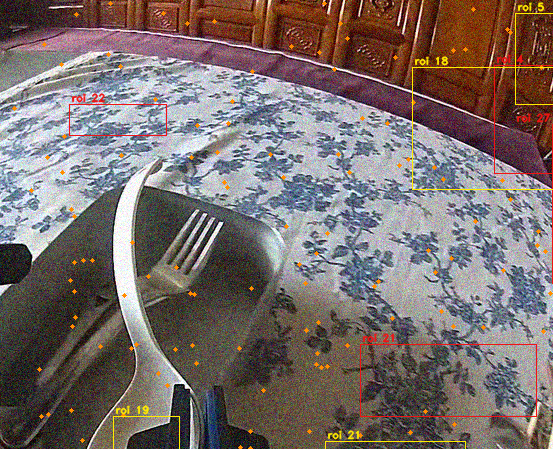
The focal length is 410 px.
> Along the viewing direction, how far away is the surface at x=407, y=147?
around 497 millimetres
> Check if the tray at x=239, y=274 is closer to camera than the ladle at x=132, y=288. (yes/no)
no
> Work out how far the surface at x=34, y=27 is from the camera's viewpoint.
around 1379 millimetres
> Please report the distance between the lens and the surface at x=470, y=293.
around 310 millimetres
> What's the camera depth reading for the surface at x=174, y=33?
around 1280 millimetres
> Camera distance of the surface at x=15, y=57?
around 675 millimetres
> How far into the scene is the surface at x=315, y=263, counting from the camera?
around 303 millimetres
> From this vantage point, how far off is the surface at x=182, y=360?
around 219 millimetres
